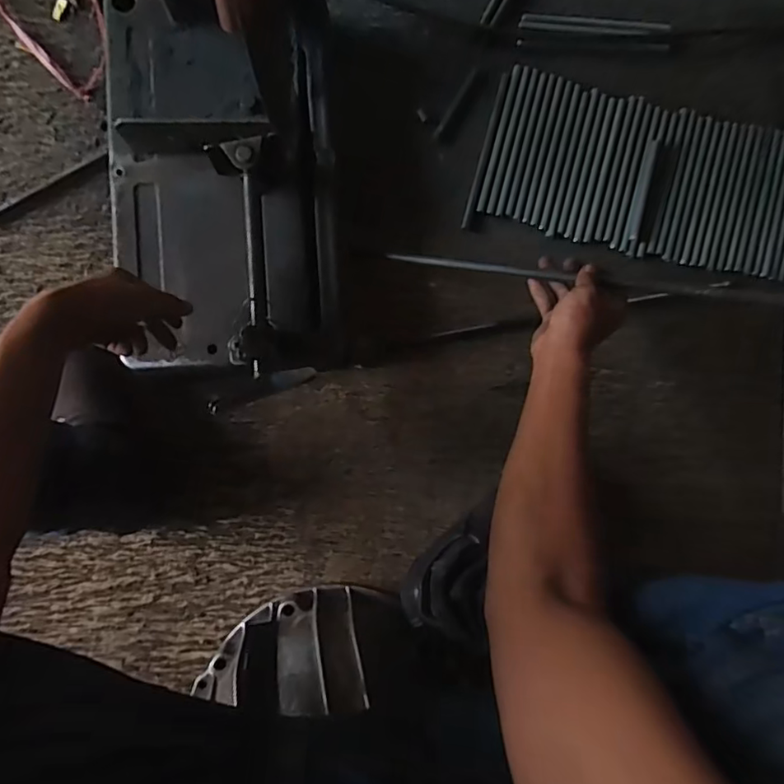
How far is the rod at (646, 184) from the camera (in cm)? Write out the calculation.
Opposite edges: (654, 139), (632, 243)
Actual size ≈ 13.7 cm
Size in pixels = √((654 - 632)² + (243 - 139)²) = 106 px
Focal length ≈ 540 px
Distance from the camera = focal length × actual size / size in pixels = 540 × 13.7 / 106 = 69.8 cm
